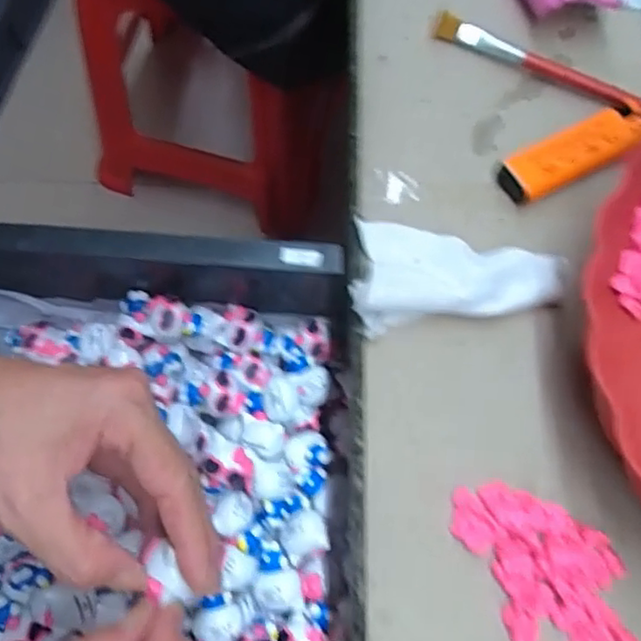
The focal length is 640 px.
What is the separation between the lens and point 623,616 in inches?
10.32

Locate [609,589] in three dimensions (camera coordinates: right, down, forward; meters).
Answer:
(0.114, 0.107, 0.264)

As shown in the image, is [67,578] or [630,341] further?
[630,341]

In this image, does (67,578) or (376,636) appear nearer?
(67,578)

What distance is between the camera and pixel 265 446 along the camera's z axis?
0.342 m

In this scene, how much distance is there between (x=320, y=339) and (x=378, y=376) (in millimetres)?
91

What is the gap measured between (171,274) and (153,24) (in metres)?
0.962

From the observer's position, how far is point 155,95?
126.1cm

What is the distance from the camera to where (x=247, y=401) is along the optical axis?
35.3 cm

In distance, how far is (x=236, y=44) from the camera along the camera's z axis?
0.670m

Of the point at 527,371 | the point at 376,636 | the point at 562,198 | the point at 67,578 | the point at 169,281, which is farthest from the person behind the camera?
the point at 169,281

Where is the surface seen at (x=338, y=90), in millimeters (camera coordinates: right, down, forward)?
(25, -354, 997)

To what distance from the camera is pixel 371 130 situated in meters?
0.332

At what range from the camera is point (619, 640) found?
0.257 meters

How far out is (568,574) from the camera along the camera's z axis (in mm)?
260

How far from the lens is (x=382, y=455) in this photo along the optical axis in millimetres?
278

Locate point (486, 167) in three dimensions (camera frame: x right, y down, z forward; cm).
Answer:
(8.2, -7.7, 33.0)

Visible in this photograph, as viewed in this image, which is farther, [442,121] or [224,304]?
[224,304]

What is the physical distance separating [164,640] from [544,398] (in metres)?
0.189

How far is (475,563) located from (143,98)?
3.991 feet

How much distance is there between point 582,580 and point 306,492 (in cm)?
13.8

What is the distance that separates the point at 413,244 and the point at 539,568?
14.7cm

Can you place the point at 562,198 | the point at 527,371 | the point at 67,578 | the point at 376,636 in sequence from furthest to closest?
the point at 562,198, the point at 527,371, the point at 376,636, the point at 67,578
